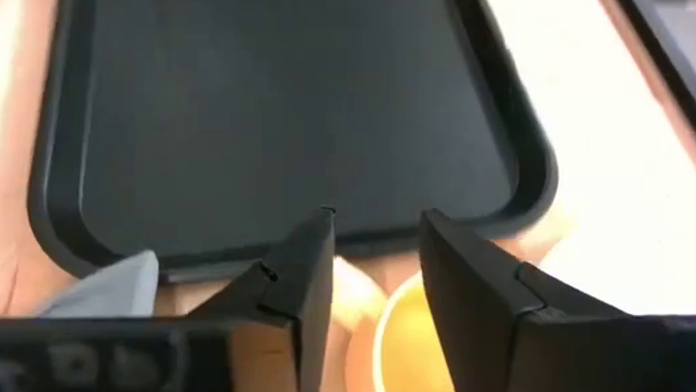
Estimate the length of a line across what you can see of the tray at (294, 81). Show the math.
Physical size ≈ 35.6 cm
Opposite edges: (44, 100), (527, 100)
Size in pixels = 527 − 44 = 483 px
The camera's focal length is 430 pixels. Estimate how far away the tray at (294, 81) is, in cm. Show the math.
Distance from the camera = focal length × physical size / size in pixels = 430 × 35.6 / 483 = 31.7 cm
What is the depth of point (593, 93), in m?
0.388
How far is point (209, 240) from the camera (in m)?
0.274
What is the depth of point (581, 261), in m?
0.309
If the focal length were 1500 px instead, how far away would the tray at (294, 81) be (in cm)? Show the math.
Distance from the camera = focal length × physical size / size in pixels = 1500 × 35.6 / 483 = 110.6 cm
